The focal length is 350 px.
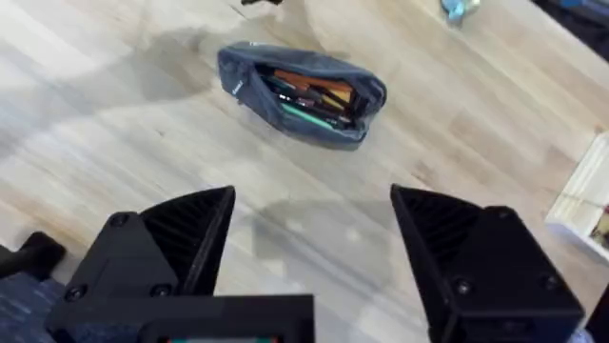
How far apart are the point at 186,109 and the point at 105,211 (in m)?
0.179

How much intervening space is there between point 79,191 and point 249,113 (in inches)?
10.05

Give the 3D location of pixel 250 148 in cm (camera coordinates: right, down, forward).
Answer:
(-8.5, -2.7, 50.8)

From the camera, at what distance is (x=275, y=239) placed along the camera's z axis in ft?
1.659

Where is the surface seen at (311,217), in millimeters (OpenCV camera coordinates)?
(4, 75, 514)

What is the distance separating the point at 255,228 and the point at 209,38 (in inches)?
11.21

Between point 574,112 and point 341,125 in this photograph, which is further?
point 574,112

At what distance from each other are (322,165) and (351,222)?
0.316ft

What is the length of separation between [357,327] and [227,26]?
1.587 ft

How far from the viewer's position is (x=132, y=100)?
491mm

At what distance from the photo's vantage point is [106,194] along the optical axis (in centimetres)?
48.0

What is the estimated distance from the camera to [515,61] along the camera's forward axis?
57.3 cm

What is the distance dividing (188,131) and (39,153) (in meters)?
0.198

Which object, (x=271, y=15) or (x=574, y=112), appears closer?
(x=271, y=15)

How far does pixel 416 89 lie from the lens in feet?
1.794

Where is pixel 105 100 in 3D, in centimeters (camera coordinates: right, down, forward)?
(-28.4, -9.3, 48.6)

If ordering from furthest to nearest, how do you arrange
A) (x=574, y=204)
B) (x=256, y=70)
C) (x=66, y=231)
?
1. (x=574, y=204)
2. (x=66, y=231)
3. (x=256, y=70)

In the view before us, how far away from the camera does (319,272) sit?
511mm

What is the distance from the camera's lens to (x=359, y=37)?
0.539 m

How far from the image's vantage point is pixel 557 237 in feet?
1.849

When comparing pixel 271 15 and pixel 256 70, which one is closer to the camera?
pixel 256 70

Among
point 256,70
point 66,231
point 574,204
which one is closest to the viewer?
point 256,70

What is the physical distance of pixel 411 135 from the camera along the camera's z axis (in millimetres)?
541
